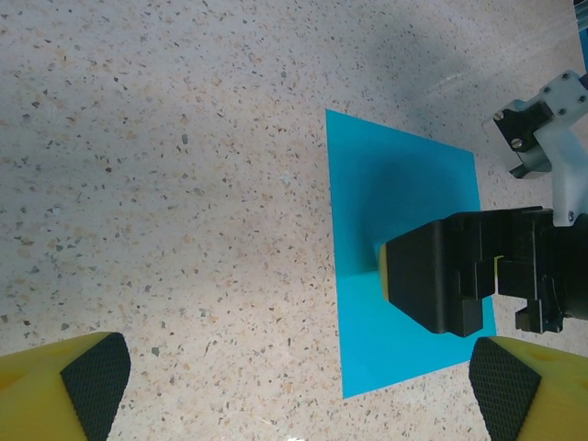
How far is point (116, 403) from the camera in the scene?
0.287 feet

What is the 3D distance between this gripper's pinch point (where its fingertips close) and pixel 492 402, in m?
0.047

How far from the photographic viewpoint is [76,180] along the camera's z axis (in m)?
0.156

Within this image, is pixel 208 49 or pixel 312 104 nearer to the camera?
pixel 208 49

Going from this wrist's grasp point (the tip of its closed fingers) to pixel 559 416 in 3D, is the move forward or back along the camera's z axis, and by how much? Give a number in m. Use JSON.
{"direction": "back", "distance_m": 0.031}

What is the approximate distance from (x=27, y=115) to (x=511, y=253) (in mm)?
236

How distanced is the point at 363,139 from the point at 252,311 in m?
0.151

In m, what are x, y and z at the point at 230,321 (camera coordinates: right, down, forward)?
(-0.033, 0.052, 0.185)

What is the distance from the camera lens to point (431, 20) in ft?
1.149

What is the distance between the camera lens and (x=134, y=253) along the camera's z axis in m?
0.164

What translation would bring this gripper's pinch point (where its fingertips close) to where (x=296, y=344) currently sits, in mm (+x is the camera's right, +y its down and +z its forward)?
(0, 37, 112)

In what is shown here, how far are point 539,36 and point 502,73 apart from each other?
176 millimetres

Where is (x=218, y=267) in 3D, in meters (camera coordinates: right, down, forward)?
(-0.039, 0.025, 0.186)

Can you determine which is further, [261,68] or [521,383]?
[261,68]

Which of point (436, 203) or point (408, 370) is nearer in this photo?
point (408, 370)

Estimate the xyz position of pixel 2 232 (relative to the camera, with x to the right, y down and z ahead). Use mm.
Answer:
(-114, 5, 138)

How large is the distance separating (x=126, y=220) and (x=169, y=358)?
0.067m

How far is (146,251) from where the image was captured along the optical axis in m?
0.167

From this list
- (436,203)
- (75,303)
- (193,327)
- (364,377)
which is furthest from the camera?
(436,203)

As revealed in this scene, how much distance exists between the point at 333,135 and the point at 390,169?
2.36 inches

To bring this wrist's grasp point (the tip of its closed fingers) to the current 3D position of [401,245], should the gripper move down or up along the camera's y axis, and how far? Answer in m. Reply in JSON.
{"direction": "up", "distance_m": 0.019}

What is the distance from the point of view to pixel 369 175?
0.263 m

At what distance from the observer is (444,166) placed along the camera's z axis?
1.055ft

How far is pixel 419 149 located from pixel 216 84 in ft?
0.598

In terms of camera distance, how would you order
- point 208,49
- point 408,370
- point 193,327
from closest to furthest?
point 193,327, point 208,49, point 408,370

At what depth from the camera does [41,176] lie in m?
0.149

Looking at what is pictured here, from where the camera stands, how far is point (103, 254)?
0.515ft
